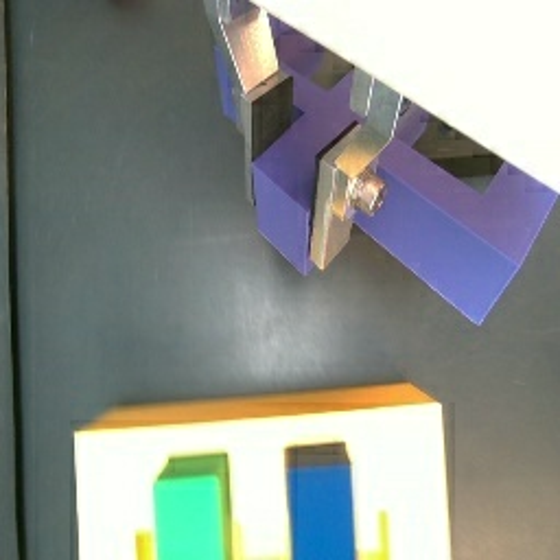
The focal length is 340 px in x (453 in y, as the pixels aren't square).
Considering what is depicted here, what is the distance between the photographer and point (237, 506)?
0.21 metres

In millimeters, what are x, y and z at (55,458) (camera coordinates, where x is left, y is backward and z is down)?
(173, -270, 105)

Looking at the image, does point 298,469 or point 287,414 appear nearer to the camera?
point 298,469

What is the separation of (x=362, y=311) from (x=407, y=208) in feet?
0.43

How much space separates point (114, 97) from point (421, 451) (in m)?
0.30

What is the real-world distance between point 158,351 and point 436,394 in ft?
0.72

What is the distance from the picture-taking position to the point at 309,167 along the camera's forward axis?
0.487 ft

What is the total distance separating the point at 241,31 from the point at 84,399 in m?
0.24

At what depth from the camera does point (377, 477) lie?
0.21 m

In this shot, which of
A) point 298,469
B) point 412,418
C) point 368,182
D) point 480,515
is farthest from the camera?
point 480,515

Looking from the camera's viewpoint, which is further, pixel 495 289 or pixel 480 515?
pixel 480 515

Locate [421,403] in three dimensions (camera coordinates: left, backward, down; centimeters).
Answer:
(-9.4, -21.7, 5.8)

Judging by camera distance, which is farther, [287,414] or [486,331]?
[486,331]

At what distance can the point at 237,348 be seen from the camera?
0.27 m

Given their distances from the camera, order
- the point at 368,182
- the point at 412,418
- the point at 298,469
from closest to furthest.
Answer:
1. the point at 368,182
2. the point at 298,469
3. the point at 412,418

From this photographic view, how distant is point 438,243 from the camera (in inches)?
5.54

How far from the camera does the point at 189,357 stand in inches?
10.63

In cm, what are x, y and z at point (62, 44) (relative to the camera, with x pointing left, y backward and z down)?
(17.2, -27.6, -14.5)

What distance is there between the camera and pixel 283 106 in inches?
5.87

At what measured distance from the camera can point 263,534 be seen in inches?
8.43

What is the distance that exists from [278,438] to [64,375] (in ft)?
0.59

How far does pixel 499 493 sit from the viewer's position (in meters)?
0.26

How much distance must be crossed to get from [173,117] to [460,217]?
22.3 cm
